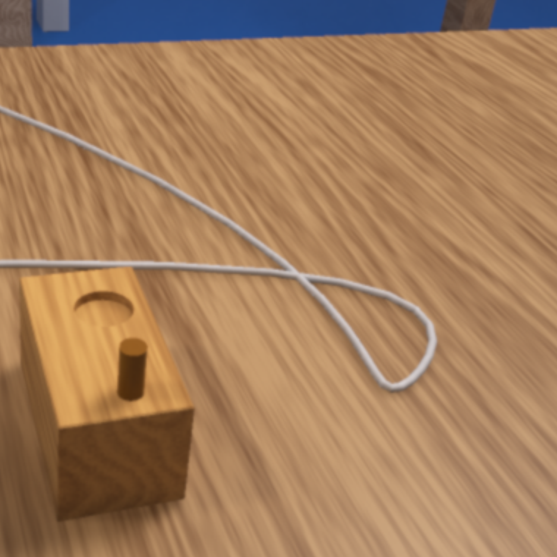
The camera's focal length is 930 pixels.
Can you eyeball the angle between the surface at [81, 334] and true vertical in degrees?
90

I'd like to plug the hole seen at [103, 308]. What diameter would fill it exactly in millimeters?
19

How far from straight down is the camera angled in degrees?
57

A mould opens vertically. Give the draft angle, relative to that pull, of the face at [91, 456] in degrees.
0

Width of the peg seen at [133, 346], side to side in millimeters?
8

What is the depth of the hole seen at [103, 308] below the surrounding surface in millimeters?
4

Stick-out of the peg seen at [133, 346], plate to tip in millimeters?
16

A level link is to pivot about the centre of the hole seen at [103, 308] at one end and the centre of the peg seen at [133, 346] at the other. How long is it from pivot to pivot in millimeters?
40

